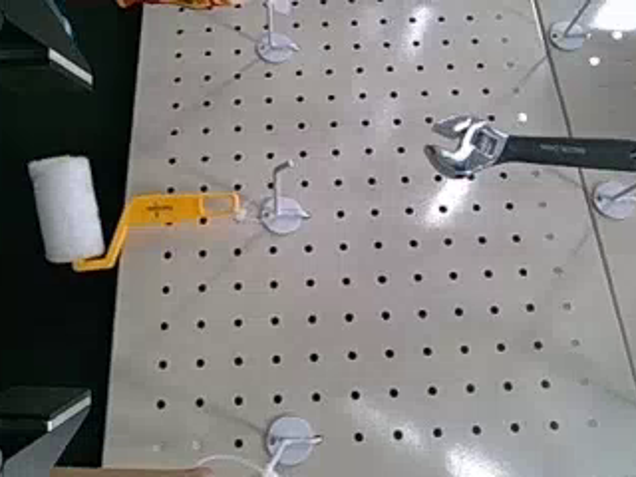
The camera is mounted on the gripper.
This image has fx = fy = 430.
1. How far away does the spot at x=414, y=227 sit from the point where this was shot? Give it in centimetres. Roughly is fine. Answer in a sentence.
The spot at x=414, y=227 appears at a camera distance of 36 cm.
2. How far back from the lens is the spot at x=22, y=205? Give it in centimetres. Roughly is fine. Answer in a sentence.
The depth of the spot at x=22, y=205 is 37 cm.
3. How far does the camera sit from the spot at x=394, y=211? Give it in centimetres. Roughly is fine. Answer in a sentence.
Measured from the camera, the spot at x=394, y=211 is 37 cm away.
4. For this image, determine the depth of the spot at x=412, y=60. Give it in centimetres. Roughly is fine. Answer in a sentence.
The spot at x=412, y=60 appears at a camera distance of 42 cm.
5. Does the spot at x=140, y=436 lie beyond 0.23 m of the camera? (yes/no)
Yes
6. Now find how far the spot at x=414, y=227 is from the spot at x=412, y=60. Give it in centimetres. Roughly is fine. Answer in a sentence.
Taking depth into account, the spot at x=412, y=60 and the spot at x=414, y=227 are 17 cm apart.
